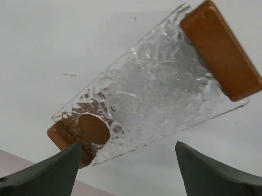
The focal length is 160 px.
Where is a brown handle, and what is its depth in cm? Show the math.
Location: (221, 49)
Endpoints: (193, 10), (248, 96)
Apparent size = √((248 − 193)² + (96 − 10)²) = 102 px
True size ≈ 5.6 cm
Distance = focal length × true size ÷ apparent size = 160 × 5.6 ÷ 102 = 8.8 cm
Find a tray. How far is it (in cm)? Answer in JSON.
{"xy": [155, 90], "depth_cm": 12.0}
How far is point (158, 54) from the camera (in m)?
0.107
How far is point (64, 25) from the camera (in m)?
0.199
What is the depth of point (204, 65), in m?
0.098
